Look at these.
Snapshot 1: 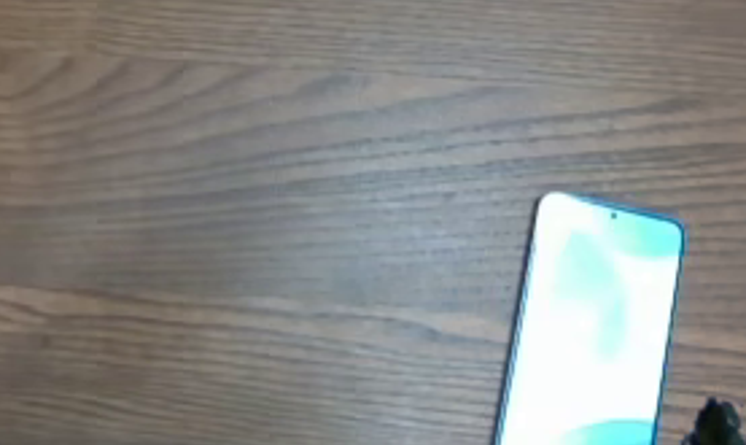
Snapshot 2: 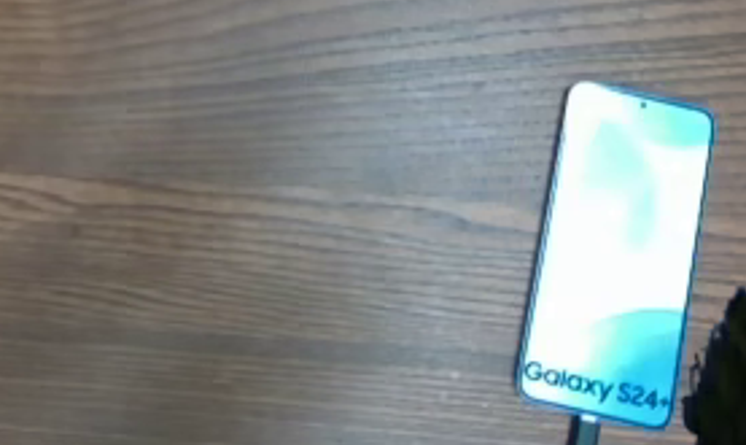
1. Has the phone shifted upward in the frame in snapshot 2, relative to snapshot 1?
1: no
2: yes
2
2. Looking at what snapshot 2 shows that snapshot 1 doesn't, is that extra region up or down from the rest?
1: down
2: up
1
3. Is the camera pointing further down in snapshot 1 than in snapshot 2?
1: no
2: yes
1
